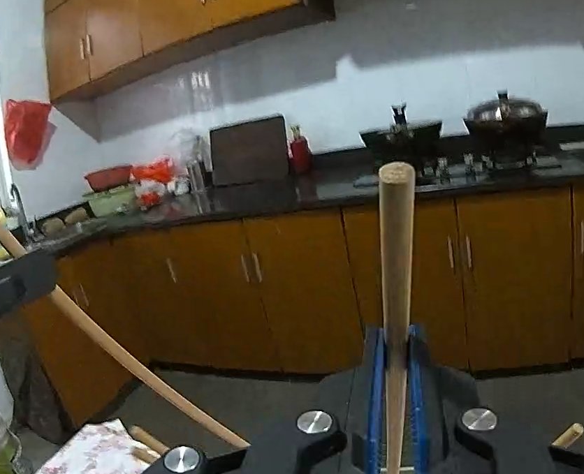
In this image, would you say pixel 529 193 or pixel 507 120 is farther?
pixel 507 120

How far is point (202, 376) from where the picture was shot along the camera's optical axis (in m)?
1.955

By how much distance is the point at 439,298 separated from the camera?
1.398 meters

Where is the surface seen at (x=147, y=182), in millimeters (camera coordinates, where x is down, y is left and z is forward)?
(-285, 796, 2250)

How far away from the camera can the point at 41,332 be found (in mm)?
1514

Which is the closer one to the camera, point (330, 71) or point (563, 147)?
point (563, 147)

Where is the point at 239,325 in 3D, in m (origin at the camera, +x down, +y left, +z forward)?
(0.363, 0.224, 1.763)

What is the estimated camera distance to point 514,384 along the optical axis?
134.4 centimetres

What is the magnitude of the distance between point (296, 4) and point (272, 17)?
0.576 feet

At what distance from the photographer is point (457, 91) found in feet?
5.462

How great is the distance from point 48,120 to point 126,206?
723 millimetres

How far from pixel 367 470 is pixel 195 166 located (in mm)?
2219

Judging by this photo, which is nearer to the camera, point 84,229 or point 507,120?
point 507,120

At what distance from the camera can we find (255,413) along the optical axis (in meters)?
1.599

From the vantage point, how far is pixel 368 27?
173.9 centimetres

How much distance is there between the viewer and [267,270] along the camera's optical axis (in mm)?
1616

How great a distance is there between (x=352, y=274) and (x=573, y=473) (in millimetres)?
1442

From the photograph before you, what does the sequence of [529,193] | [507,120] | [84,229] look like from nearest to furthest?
[529,193]
[507,120]
[84,229]

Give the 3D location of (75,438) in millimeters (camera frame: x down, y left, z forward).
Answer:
(336, 393, 619)

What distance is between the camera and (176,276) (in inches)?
71.09

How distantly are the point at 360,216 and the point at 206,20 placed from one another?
3.472ft

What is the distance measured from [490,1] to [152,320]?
6.863ft

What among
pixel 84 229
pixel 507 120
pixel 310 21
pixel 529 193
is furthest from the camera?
pixel 84 229
